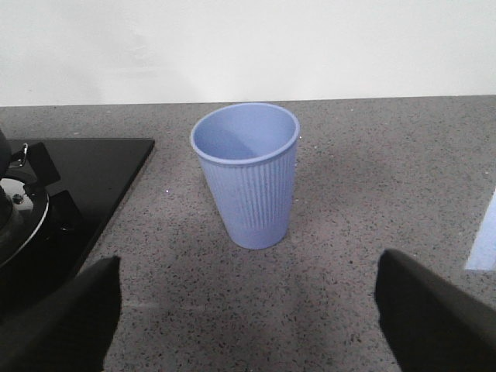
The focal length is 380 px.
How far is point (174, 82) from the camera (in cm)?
54.9
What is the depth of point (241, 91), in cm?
54.4
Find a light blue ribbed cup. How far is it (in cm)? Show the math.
Location: (243, 142)
Opposite edges: (233, 105), (285, 232)
Apparent span = √((285 - 233)² + (232 - 105)²) = 137 px
Real span ≈ 11.8 cm
Depth = focal length × real span / apparent span = 380 × 11.8 / 137 = 32.7 cm
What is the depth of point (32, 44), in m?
0.538
